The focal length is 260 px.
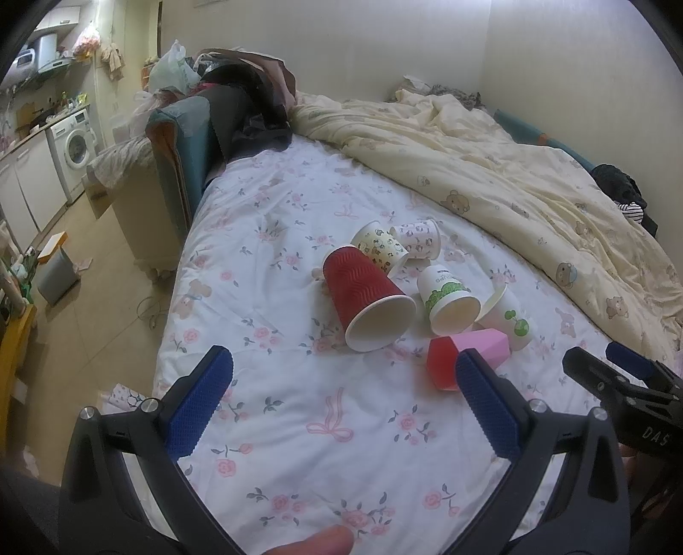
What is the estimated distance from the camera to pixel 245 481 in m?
0.169

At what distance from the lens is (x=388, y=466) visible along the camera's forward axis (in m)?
0.205

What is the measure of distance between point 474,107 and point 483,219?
4.267ft

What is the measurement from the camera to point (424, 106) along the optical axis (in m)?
1.079

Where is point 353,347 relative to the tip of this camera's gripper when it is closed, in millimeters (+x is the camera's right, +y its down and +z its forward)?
(12, 49, 159)

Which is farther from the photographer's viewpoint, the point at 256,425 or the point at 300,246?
the point at 300,246

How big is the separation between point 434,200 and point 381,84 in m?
1.177

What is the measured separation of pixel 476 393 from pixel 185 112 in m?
0.551

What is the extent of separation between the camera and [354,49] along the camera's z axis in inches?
43.34

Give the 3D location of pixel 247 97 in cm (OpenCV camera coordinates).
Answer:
(-35.9, -66.2, 77.4)

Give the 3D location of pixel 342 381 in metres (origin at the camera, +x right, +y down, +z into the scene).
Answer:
(-0.001, 0.118, 0.273)

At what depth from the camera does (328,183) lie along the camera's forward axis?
1.877ft

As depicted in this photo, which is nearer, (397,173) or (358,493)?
(358,493)

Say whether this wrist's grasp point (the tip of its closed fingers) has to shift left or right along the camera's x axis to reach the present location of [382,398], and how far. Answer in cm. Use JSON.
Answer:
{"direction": "right", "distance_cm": 4.3}

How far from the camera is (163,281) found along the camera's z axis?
35.37 inches

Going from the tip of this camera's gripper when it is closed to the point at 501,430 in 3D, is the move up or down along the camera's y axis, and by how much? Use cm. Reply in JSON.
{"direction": "down", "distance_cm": 1.7}

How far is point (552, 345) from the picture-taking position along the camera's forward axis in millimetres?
313

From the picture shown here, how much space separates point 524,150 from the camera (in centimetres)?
73.3

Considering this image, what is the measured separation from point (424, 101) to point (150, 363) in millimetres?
1663

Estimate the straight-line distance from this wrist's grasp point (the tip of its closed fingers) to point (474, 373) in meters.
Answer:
0.066

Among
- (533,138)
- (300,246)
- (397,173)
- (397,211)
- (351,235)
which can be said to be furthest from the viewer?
(533,138)

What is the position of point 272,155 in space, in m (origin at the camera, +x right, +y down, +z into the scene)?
(-0.196, -0.327, 0.658)

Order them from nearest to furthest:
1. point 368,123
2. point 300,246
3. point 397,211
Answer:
point 300,246 < point 397,211 < point 368,123

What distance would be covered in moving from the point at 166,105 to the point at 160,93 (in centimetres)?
9.3

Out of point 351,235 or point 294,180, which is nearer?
point 351,235

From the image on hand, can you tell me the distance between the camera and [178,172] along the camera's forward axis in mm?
395

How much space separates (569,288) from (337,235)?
0.474 meters
